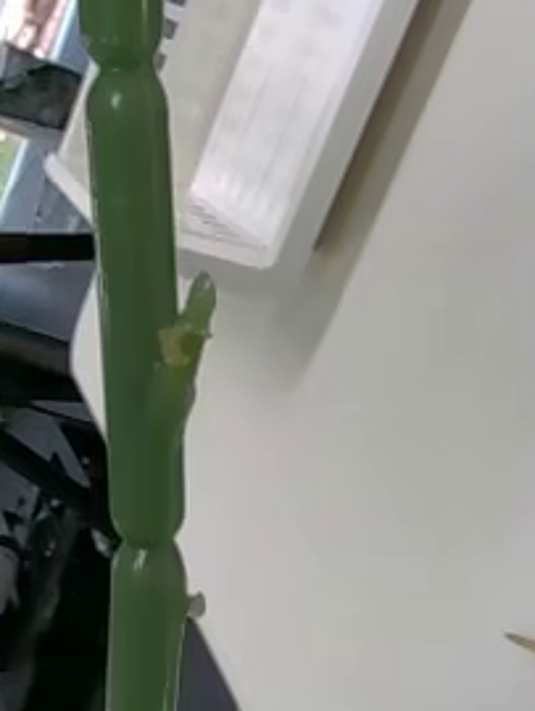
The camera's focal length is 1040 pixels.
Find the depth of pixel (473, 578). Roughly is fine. 46 cm, roughly.
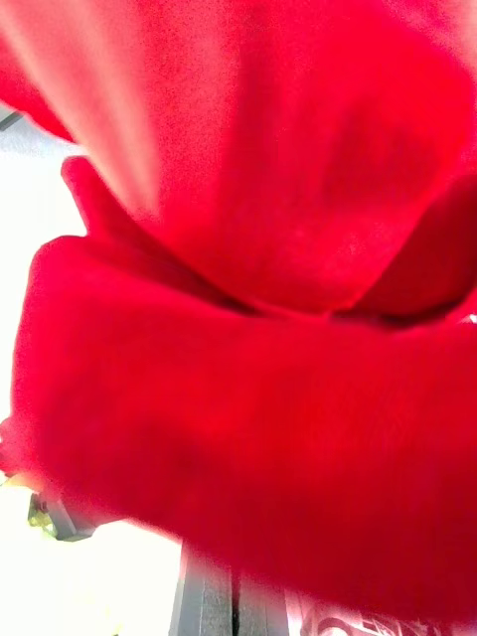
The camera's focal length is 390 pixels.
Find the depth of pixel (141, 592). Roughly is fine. 49 cm, roughly.
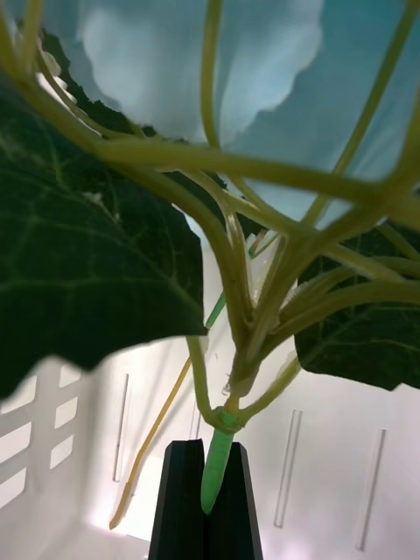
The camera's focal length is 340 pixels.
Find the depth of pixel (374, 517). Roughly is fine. 20 cm, roughly.
